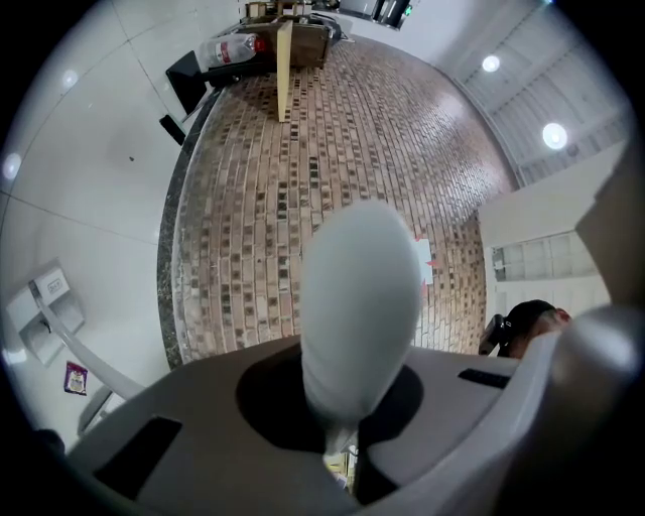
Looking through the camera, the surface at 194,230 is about 68.2 cm away.
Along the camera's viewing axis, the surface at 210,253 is 68.6 cm out.
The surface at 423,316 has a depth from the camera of 84.0 cm.
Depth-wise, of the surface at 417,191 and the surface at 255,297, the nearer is the surface at 255,297.
